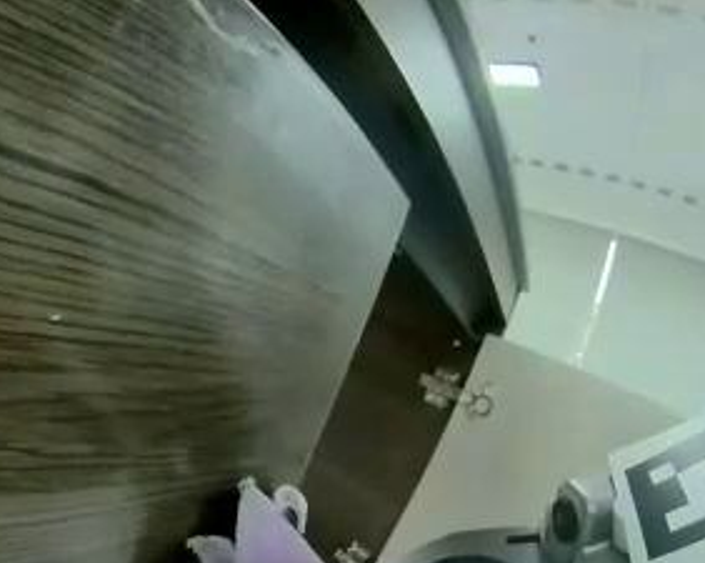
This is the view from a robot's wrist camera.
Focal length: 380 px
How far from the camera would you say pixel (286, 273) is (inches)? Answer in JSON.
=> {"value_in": 4.8}
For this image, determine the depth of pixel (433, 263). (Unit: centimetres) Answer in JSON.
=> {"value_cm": 28.9}
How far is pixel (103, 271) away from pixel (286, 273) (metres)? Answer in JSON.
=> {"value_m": 0.062}
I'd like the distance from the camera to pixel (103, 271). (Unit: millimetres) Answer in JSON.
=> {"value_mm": 69}
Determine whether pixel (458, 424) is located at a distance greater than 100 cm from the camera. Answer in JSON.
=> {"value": false}
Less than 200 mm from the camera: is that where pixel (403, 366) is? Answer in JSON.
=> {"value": false}
